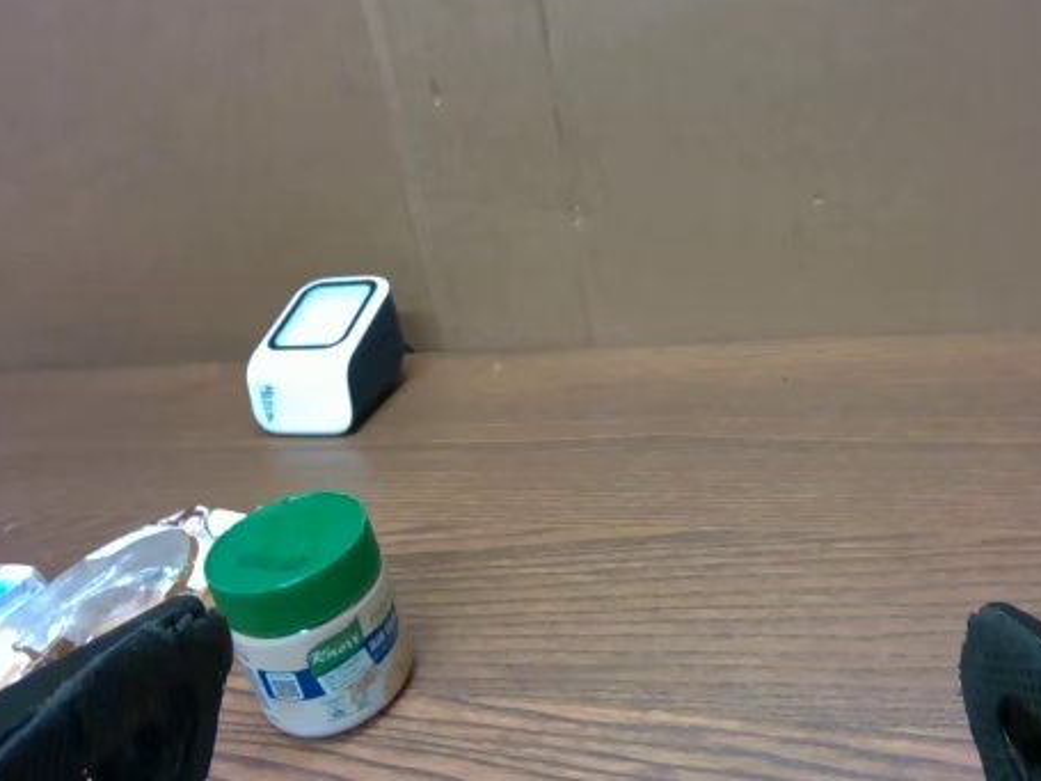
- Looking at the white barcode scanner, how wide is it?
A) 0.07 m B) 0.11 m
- B
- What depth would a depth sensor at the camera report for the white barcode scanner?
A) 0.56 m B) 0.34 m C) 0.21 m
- A
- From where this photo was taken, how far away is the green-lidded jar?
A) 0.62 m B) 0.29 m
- B
